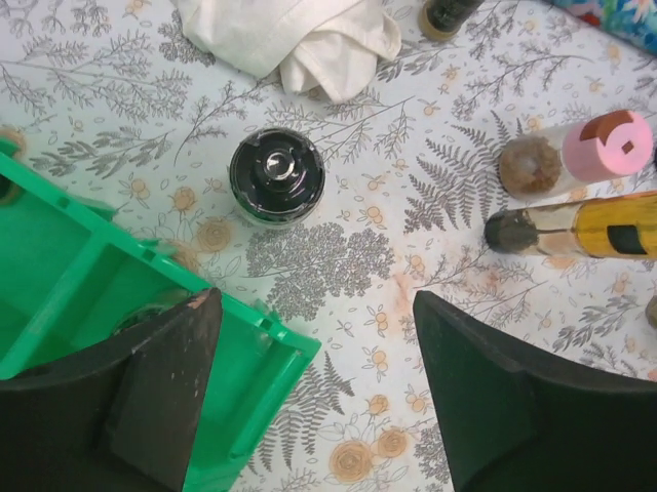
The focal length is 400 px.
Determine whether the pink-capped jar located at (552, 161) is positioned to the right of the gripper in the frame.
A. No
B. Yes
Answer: B
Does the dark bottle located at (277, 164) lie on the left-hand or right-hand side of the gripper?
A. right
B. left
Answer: B
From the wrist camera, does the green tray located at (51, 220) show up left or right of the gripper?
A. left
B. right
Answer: A
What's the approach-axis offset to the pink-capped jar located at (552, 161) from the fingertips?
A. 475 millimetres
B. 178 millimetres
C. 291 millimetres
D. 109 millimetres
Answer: B
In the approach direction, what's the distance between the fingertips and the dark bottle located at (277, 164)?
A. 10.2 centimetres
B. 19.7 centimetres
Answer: A
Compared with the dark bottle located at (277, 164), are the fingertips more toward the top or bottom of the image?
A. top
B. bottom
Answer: B
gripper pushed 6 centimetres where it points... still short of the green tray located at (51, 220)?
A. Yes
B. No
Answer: A
